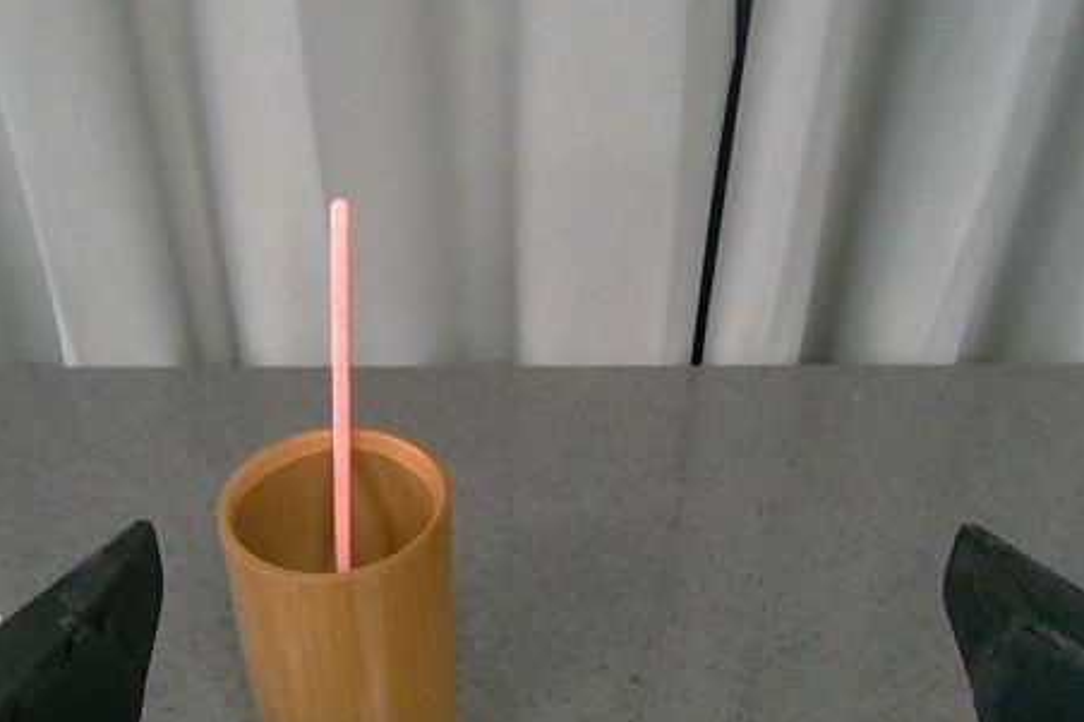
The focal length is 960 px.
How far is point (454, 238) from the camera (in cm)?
64.0
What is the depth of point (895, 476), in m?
0.544
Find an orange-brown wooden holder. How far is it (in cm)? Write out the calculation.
Pixel: (351, 653)
Opposite edges: (239, 625), (452, 619)
Apparent span = √((452 - 239)² + (625 - 619)²) = 213 px
Actual span ≈ 7.5 cm
Depth = focal length · actual span / apparent span = 960 · 7.5 / 213 = 33.8 cm
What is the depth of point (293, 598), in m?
0.305
